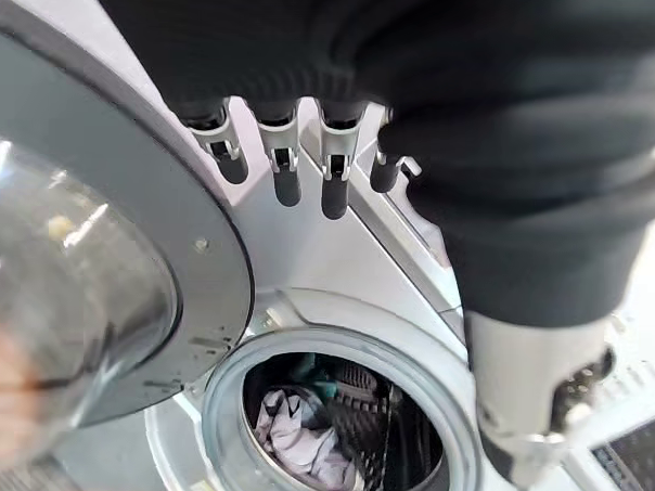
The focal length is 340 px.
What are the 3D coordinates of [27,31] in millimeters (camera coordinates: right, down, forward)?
(-129, -92, 151)

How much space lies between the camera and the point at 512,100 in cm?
4.9

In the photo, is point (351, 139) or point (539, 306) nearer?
point (539, 306)

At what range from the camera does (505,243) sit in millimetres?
63

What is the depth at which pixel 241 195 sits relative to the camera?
0.353 m

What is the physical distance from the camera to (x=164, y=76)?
0.085 metres

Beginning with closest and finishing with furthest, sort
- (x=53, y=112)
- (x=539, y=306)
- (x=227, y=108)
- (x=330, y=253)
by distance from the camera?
(x=539, y=306)
(x=227, y=108)
(x=53, y=112)
(x=330, y=253)

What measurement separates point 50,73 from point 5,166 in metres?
0.052

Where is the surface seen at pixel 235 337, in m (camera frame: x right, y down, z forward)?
(-0.097, 0.098, 0.357)

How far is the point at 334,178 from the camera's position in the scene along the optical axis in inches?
8.02

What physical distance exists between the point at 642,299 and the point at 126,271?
1.346 feet

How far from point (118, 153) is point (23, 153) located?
0.133 ft

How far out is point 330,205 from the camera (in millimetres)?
234

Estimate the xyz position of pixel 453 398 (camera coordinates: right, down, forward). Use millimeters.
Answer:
(128, 155, 336)

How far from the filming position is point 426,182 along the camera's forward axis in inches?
2.79

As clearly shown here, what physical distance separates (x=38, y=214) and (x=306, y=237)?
8.02 inches

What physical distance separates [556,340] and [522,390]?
0.016 meters

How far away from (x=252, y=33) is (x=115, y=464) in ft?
2.027

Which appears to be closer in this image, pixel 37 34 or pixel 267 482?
pixel 37 34

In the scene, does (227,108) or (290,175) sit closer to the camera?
(227,108)

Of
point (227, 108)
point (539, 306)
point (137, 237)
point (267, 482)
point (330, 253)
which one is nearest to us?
point (539, 306)

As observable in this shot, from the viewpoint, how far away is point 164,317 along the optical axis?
1.003 ft

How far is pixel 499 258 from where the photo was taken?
0.216 ft
